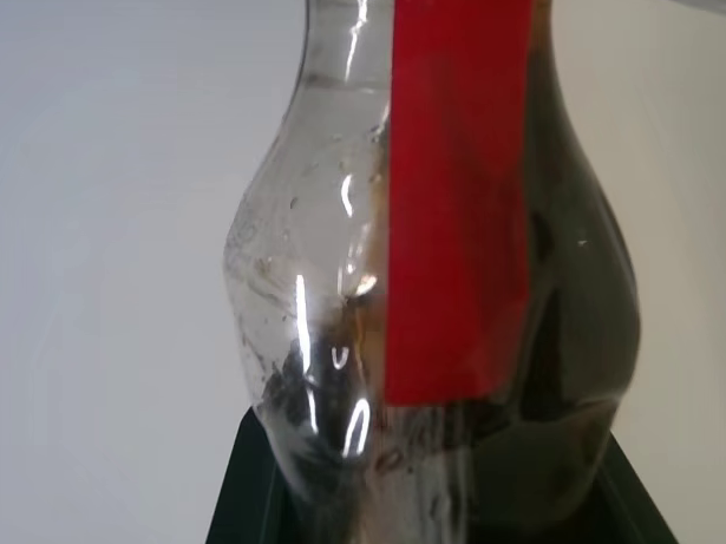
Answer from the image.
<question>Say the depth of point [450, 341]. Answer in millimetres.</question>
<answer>104 millimetres</answer>
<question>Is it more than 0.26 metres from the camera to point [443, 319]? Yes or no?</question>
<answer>no</answer>
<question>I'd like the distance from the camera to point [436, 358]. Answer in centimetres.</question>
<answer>9.8 centimetres</answer>
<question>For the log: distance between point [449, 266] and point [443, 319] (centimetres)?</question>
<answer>2.1 centimetres</answer>
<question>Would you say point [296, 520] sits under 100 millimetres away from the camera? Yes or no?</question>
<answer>yes</answer>
